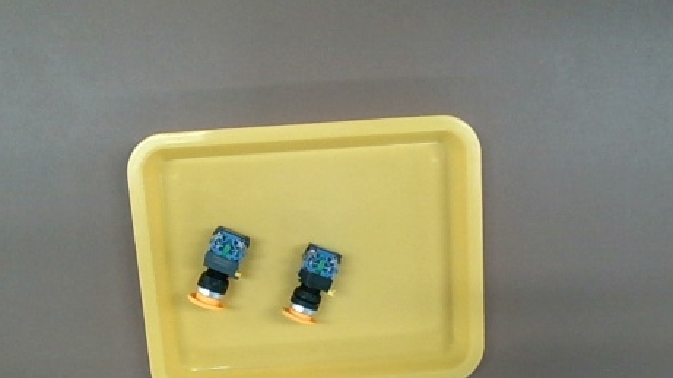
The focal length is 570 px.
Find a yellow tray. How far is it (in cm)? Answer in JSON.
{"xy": [384, 191], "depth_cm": 56.3}
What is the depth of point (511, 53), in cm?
54.6
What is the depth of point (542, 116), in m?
0.56
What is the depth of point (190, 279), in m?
0.57
